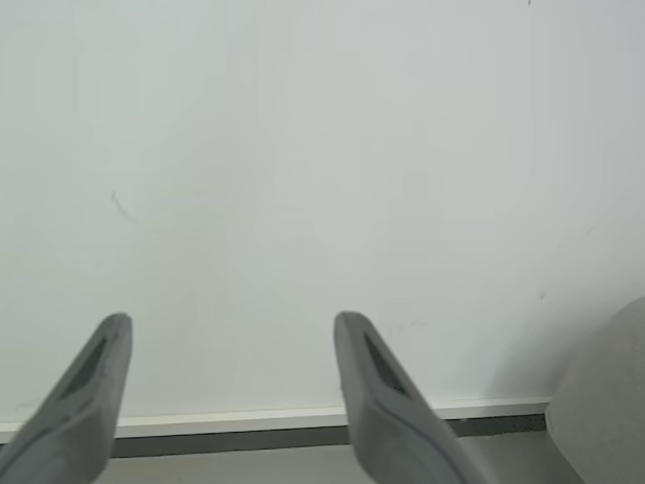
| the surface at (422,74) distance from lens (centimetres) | 56 |
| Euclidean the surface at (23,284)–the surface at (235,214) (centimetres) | 24 |
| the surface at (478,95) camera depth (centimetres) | 59 |
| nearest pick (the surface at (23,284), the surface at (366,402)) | surface at (366,402) |
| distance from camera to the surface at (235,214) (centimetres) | 55 |
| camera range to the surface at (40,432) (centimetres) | 8 |
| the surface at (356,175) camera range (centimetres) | 58 |
